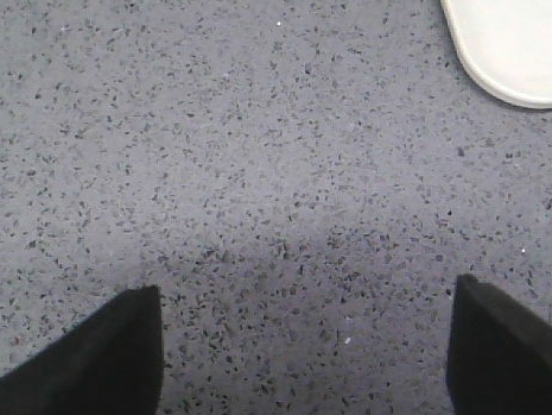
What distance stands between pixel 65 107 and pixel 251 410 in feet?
0.473

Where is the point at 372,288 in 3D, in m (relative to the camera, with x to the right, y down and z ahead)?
(0.037, 0.031, 0.222)

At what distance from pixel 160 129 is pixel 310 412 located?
12.6 centimetres

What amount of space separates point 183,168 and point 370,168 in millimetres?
77

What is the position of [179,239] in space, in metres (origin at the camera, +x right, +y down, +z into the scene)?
(-0.037, 0.012, 0.230)

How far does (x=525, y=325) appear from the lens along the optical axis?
0.297 feet

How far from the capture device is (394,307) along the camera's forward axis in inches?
8.64

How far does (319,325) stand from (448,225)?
6.5cm

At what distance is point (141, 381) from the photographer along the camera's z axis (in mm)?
103

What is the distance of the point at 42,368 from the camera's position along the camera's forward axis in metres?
0.083

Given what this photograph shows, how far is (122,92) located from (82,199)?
50mm

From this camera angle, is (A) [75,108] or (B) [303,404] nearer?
(B) [303,404]

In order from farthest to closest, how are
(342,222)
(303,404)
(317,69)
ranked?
(317,69), (342,222), (303,404)

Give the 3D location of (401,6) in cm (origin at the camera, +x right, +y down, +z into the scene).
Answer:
(5.8, -9.3, 26.6)

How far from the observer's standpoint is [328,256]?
226 millimetres

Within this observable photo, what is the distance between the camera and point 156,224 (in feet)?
0.760

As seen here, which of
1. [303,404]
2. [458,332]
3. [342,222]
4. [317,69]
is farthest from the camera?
[317,69]

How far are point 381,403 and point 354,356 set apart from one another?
0.061 ft

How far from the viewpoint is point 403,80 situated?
0.253 meters

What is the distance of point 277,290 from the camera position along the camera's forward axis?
0.222 meters

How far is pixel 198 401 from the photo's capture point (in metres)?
0.210

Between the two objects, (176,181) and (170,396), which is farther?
(176,181)
